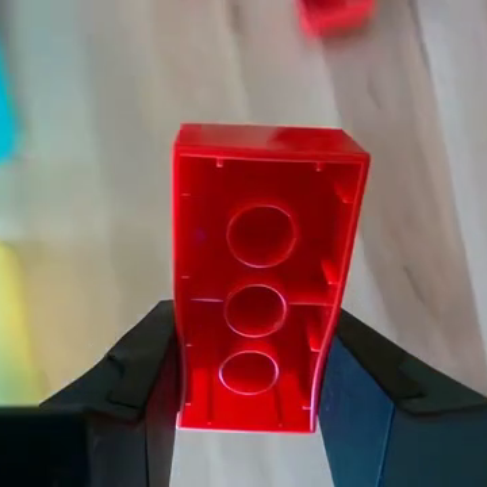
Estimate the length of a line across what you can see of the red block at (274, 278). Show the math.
Real span ≈ 3.0 cm
Edges: (175, 276), (344, 281)
Span in the image = √((344 - 175)² + (281 - 276)²) = 169 px
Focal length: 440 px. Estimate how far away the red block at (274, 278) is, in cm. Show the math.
Depth = focal length × real span / span in the image = 440 × 3.0 / 169 = 7.8 cm
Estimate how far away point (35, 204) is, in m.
0.27
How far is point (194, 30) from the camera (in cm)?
23.8
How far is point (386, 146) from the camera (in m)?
0.21
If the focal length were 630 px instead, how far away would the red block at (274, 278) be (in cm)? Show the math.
Depth = focal length × real span / span in the image = 630 × 3.0 / 169 = 11.2 cm
